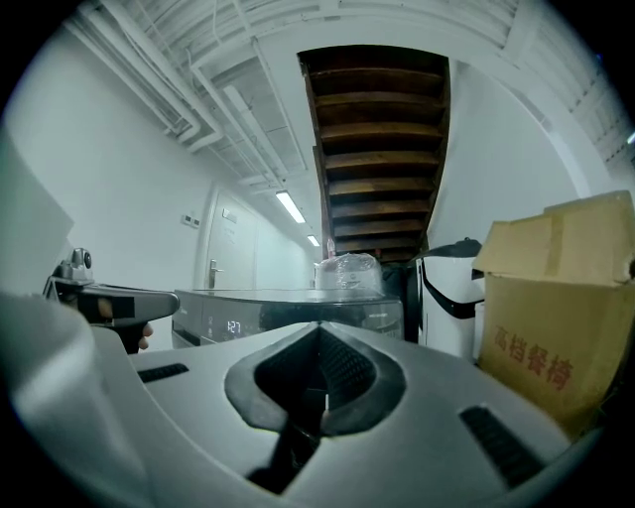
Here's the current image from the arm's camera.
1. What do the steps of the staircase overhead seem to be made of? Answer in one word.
Wood
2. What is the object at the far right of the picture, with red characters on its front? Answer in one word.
Box
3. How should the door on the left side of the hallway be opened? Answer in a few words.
Turn its handle
4. Let me know the depth of the surface at x=357, y=134. Use feet. Leave out the unit.
3.5
5. Tell me: the display at x=234, y=326 or the surface at x=436, y=294, which is nearer the camera?
display at x=234, y=326
6. depth from camera for the surface at x=241, y=242
Use feet. Leave out the unit.
6.8
7. Is the surface at x=261, y=240 less than 17 ft out from the lens?
yes
